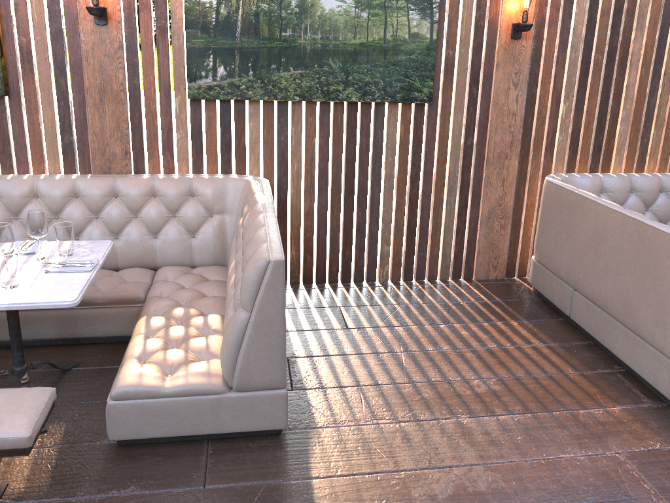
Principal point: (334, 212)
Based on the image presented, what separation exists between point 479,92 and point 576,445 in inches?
96.5

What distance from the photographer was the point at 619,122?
14.2 ft

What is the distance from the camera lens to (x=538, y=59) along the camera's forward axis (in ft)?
13.5

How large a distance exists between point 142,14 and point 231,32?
56 centimetres

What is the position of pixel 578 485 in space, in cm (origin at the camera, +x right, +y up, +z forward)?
(99, -112, 237)

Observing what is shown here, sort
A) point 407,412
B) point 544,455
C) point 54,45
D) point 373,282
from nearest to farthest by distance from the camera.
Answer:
point 544,455 < point 407,412 < point 54,45 < point 373,282

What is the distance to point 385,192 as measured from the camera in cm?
420

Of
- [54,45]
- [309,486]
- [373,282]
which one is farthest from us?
[373,282]

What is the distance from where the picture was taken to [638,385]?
311 cm

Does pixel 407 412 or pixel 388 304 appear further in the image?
pixel 388 304

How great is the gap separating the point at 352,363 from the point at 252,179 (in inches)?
53.8

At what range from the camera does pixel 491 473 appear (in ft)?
7.93

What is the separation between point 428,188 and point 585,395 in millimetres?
1779

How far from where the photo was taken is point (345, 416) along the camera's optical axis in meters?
2.77

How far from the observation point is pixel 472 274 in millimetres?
4488

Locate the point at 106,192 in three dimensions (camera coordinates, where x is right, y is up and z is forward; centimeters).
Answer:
(-145, 13, 368)

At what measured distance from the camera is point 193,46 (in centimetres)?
367

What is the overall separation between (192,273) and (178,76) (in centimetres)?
128

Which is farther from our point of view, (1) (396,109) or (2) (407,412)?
(1) (396,109)

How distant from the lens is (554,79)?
13.6ft

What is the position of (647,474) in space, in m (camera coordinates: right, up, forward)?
(1.32, -1.10, 2.44)

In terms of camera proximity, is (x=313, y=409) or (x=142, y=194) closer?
(x=313, y=409)

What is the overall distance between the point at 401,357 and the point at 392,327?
1.23 feet
